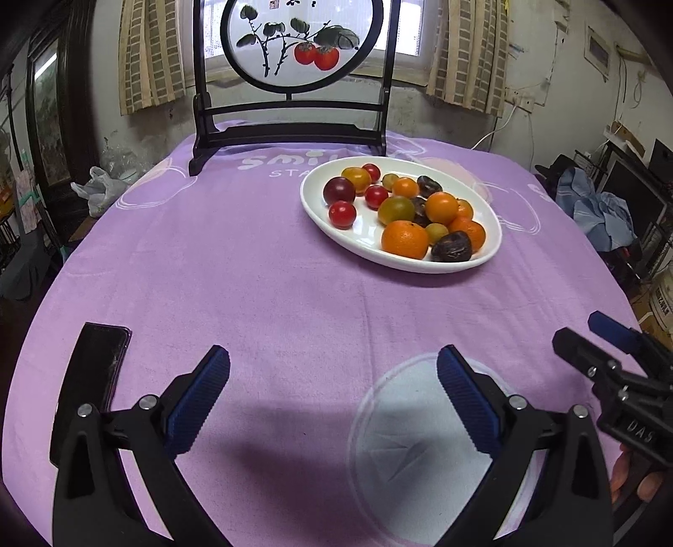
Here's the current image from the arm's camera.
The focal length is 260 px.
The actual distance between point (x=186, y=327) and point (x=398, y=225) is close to 0.210 m.
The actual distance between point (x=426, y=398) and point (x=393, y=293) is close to 0.102 m.
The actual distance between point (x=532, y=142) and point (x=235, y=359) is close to 1.498 m.
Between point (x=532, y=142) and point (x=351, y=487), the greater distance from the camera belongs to point (x=532, y=142).
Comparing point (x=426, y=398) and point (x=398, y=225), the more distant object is point (x=398, y=225).
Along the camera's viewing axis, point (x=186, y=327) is 0.194 m out.
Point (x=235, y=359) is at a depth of 0.180 m.
